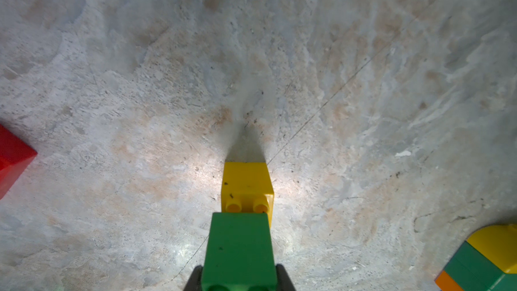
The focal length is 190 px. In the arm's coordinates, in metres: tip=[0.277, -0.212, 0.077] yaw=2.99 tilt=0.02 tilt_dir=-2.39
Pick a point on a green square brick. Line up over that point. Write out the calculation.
Green square brick: at (239, 247)
Going straight down, the gripper lands at: (239, 272)
Offset right in the picture ≈ 0.000 m
Offset up in the picture ≈ 0.012 m
Picture right, in the arm's axes = (cos(yaw), sin(yaw)) = (cos(2.99), sin(2.99)) = (-0.989, 0.151)
Picture up, in the arm's axes = (-sin(yaw), cos(yaw)) = (-0.151, -0.989)
Move = offset right × picture right + offset up × picture up = 0.000 × (-0.989, 0.151) + 0.012 × (-0.151, -0.989) = (-0.002, -0.012) m
New position = tip + move = (0.277, -0.212) + (-0.002, -0.012) = (0.275, -0.224) m
Distance to move = √((-0.002)² + (-0.012)²) = 0.012 m
Lined up before moving (within 0.02 m)? 0.012 < 0.02, so yes
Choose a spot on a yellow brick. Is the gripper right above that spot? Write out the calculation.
Yellow brick: at (245, 183)
Going straight down, the gripper lands at: (239, 272)
Offset right in the picture ≈ 0.004 m
Offset up in the picture ≈ 0.019 m
Picture right, in the arm's axes = (cos(yaw), sin(yaw)) = (cos(2.99), sin(2.99)) = (-0.989, 0.151)
Picture up, in the arm's axes = (-sin(yaw), cos(yaw)) = (-0.151, -0.989)
Move = offset right × picture right + offset up × picture up = 0.004 × (-0.989, 0.151) + 0.019 × (-0.151, -0.989) = (-0.007, -0.018) m
New position = tip + move = (0.277, -0.212) + (-0.007, -0.018) = (0.270, -0.230) m
Distance to move = √((-0.007)² + (-0.018)²) = 0.019 m
Lined up (within 0.02 m)? 0.019 < 0.02, so yes
